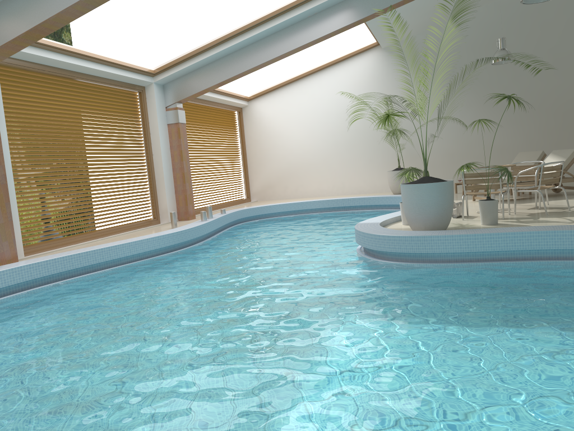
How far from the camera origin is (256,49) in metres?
10.3

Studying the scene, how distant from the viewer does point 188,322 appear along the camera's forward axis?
14.0 ft

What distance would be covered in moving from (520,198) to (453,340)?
713 cm

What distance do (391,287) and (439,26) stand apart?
11197mm

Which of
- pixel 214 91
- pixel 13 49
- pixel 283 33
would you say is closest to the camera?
pixel 13 49

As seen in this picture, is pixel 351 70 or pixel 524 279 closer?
pixel 524 279

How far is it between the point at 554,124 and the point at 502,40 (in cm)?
338

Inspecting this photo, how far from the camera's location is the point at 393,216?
7.83 meters

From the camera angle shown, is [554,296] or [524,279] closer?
[554,296]

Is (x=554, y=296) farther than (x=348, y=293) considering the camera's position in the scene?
No

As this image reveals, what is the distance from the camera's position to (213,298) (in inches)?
198

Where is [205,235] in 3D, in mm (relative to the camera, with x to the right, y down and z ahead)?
(-1599, 390, 9745)

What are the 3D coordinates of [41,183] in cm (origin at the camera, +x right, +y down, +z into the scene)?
(-409, -53, 828)

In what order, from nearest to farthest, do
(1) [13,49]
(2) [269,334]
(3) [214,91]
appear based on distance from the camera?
(2) [269,334] < (1) [13,49] < (3) [214,91]

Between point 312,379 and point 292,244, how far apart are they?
5145mm

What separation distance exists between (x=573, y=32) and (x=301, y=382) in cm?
1355

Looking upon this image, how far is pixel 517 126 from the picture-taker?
13.5 m

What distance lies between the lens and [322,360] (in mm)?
3191

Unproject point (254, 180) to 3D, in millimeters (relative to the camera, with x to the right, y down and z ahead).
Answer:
(-1056, -1110, 16005)

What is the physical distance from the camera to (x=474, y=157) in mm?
13887

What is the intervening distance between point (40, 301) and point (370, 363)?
4164 millimetres

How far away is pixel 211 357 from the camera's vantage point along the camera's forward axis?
3404mm

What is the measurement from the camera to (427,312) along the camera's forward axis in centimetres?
396
